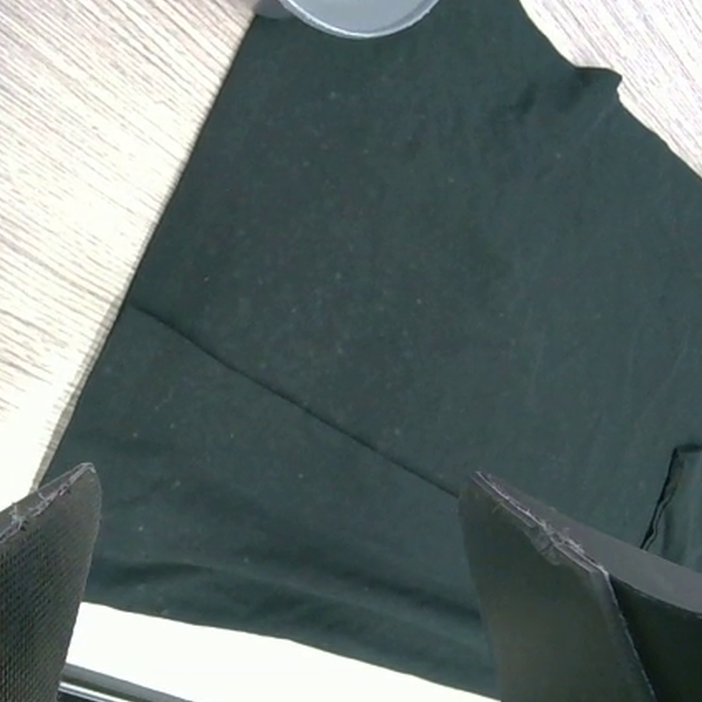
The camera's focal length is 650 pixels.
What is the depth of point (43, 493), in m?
0.122
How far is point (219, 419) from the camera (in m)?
0.317
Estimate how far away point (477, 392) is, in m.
0.377
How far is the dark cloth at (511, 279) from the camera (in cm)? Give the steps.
Real span ~ 36.5 cm
Edge pixels: (344, 653), (605, 71)
Span in pixels = sqrt((605 - 344)**2 + (653 - 71)**2) = 638 px
Distance = focal length * real span / span in pixels = 650 * 36.5 / 638 = 37.2 cm
